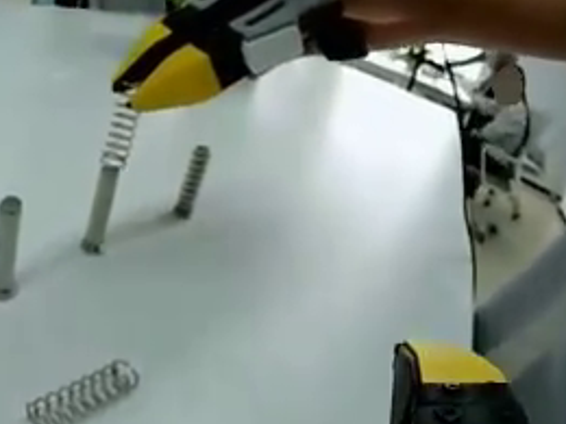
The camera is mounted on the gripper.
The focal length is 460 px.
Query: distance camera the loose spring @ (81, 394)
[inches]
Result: I'd estimate 7.0 inches.
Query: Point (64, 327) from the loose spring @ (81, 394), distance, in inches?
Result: That's roughly 1.8 inches.
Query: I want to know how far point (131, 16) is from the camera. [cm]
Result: Roughly 134.3 centimeters.
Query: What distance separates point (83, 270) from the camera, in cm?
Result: The depth is 25.5 centimeters.
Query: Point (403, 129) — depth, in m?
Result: About 1.035 meters.
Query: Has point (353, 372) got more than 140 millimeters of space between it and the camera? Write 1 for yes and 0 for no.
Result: 1
